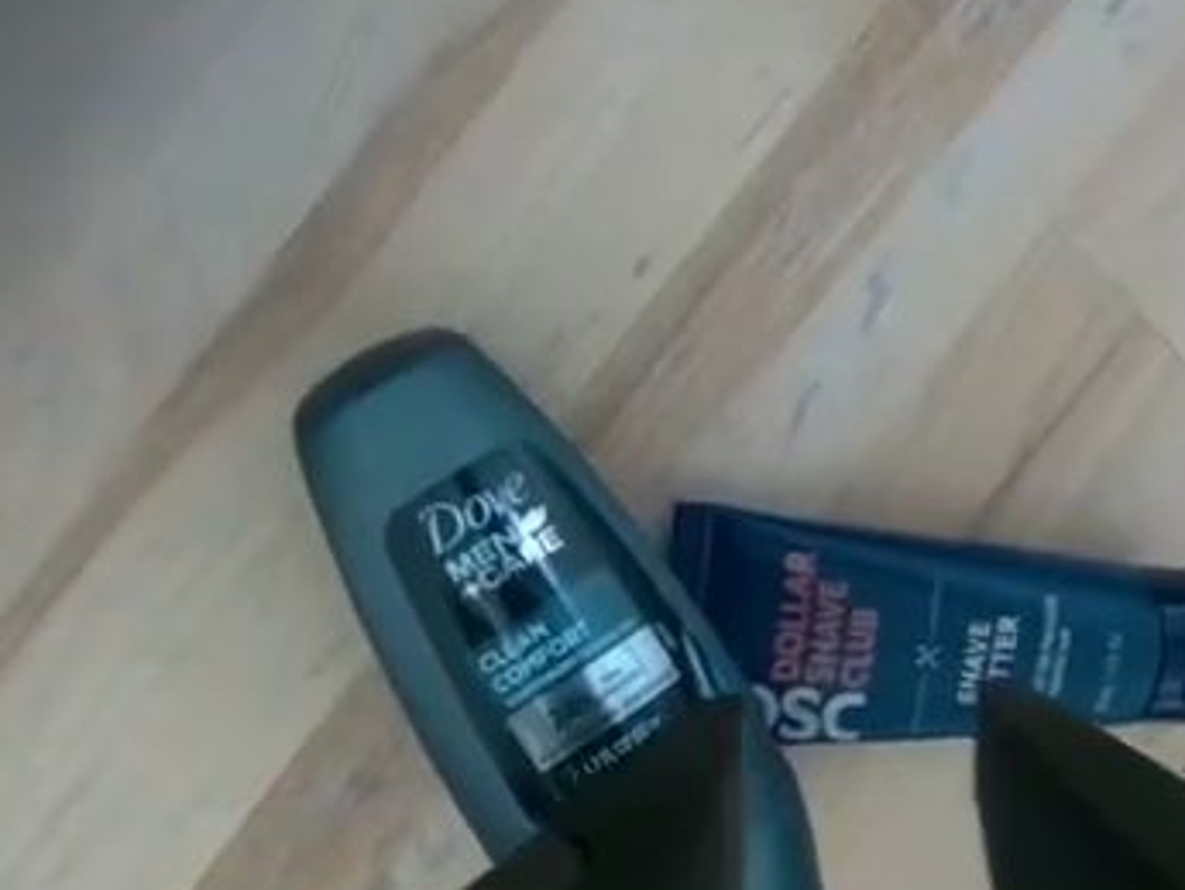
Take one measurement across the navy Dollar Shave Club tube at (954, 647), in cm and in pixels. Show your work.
Actual size ≈ 3.4 cm
Edge pixels: (942, 737), (969, 543)
Apparent size = sqrt((969 - 942)^2 + (737 - 543)^2) = 196 px
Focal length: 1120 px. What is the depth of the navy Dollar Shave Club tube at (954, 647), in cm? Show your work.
Distance = focal length * actual size / apparent size = 1120 * 3.4 / 196 = 19.4 cm
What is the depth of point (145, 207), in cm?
15.4
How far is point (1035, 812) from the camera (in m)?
0.088
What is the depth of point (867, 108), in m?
0.180
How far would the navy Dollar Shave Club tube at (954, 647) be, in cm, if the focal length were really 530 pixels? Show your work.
Distance = focal length * actual size / apparent size = 530 * 3.4 / 196 = 9.2 cm
